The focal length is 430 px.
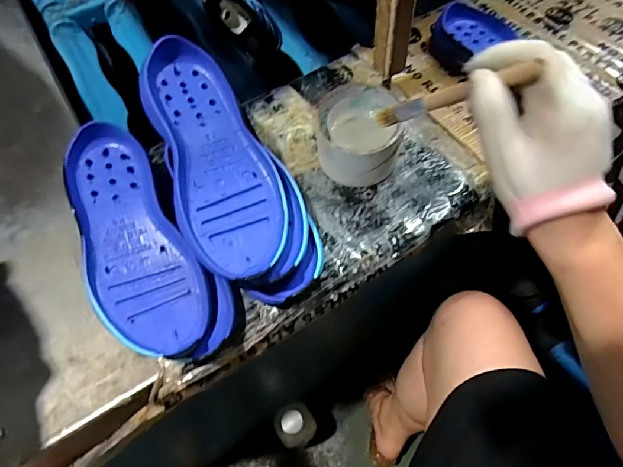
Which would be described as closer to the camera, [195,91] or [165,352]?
[165,352]

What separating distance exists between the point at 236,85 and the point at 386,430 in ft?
2.128

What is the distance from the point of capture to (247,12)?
0.571 meters

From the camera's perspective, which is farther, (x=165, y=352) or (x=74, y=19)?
(x=74, y=19)

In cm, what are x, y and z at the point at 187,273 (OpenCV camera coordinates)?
(-10.2, 3.3, 35.2)

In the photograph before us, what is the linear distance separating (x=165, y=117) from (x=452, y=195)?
0.865ft

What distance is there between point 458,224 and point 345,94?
170mm

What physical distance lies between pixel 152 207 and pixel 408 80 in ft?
1.020

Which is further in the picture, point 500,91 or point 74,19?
point 74,19

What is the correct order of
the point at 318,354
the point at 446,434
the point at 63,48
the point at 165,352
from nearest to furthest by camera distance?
the point at 165,352
the point at 446,434
the point at 63,48
the point at 318,354

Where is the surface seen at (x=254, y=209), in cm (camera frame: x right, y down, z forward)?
(-4.6, -1.9, 34.7)

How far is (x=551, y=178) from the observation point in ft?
0.797

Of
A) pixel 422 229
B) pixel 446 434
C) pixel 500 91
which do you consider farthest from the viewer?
pixel 446 434

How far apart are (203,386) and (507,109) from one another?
31.0 centimetres

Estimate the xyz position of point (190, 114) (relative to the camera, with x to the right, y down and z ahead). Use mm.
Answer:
(-99, -97, 351)

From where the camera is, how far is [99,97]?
573 mm

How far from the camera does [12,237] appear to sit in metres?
0.419

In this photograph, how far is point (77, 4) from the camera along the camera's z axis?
0.640 meters

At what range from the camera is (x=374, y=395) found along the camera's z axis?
868mm

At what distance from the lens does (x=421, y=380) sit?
1.918 feet

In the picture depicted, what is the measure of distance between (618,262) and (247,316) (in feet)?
0.871

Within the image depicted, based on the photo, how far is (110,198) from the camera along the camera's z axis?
359 millimetres

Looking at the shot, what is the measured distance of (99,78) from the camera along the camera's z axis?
597 mm
